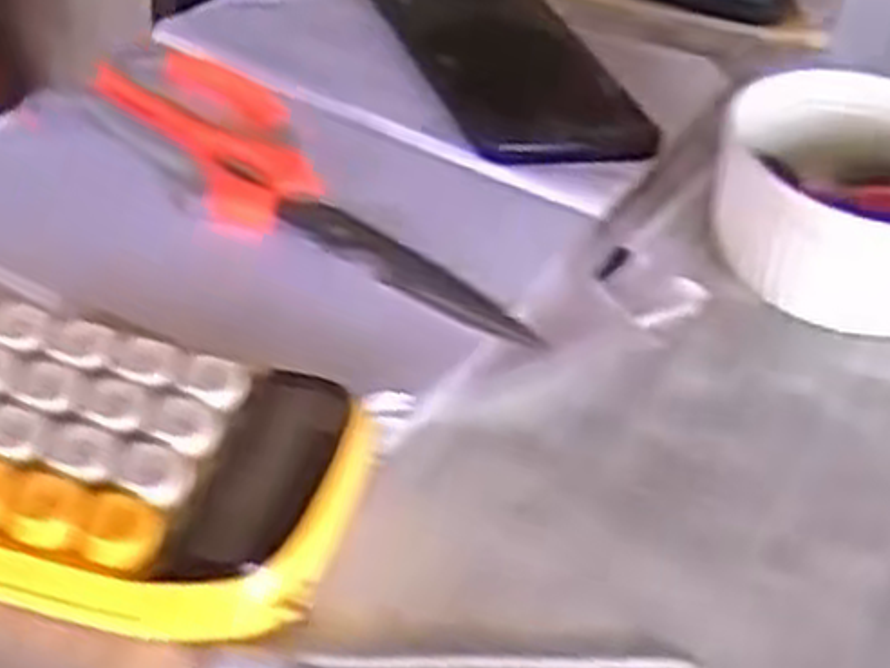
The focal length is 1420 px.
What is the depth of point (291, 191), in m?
0.480
